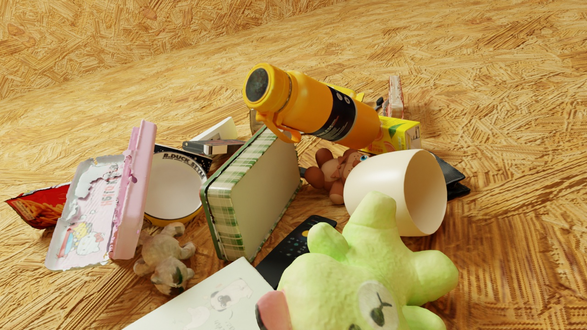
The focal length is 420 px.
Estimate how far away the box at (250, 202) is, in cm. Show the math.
Edges: (293, 143), (217, 256)
Physical size across the line of sight ≈ 18.7 cm
Apparent size = √((293 - 217)² + (256 - 143)²) = 136 px
Distance = focal length · physical size / apparent size = 420 · 18.7 / 136 = 57.8 cm
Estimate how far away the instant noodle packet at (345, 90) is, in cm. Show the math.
Edges: (249, 127), (364, 92)
Physical size across the line of sight ≈ 25.8 cm
Apparent size = √((364 - 249)² + (127 - 92)²) = 120 px
Distance = focal length · physical size / apparent size = 420 · 25.8 / 120 = 90.3 cm
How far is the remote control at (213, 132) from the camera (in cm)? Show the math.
Edges: (186, 141), (237, 138)
Physical size across the line of sight ≈ 10.5 cm
Apparent size = √((237 - 186)² + (141 - 138)²) = 51 px
Distance = focal length · physical size / apparent size = 420 · 10.5 / 51 = 86.5 cm
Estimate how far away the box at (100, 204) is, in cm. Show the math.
Edges: (143, 119), (101, 265)
Physical size across the line of sight ≈ 19.5 cm
Apparent size = √((143 - 101)² + (265 - 119)²) = 152 px
Distance = focal length · physical size / apparent size = 420 · 19.5 / 152 = 53.9 cm
